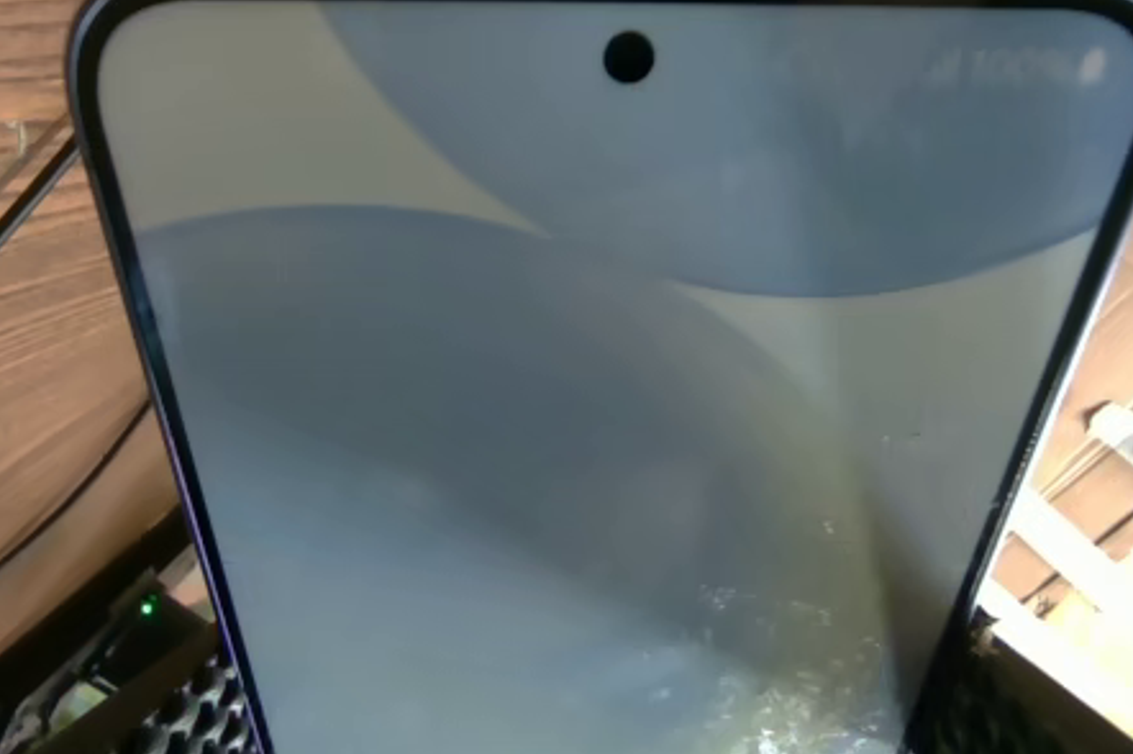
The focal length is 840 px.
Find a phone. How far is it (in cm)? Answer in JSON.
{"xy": [616, 242], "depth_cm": 6.7}
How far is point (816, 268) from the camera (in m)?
0.068
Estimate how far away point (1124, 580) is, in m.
0.989
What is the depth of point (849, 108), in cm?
6.2
